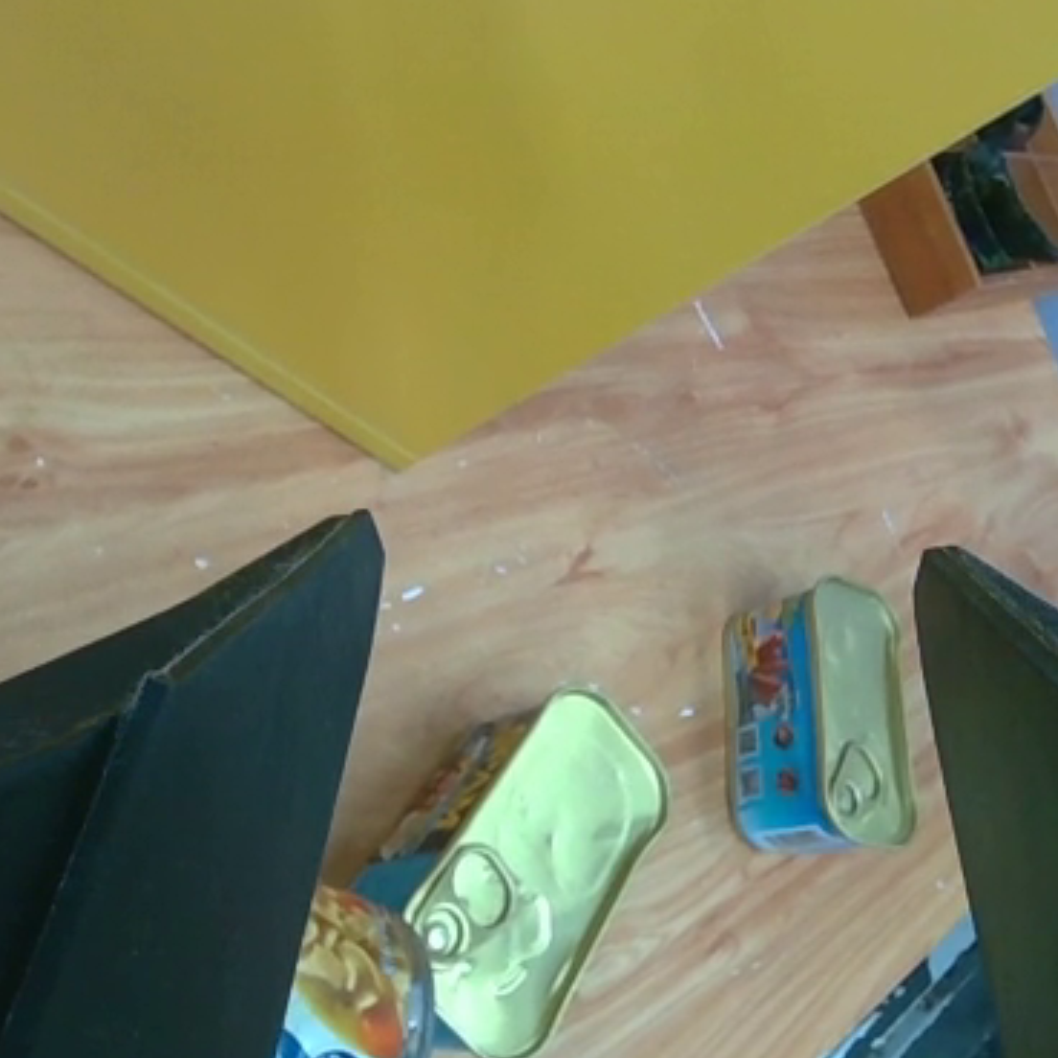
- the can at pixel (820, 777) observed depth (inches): 15.8
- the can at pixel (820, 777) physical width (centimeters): 6.8
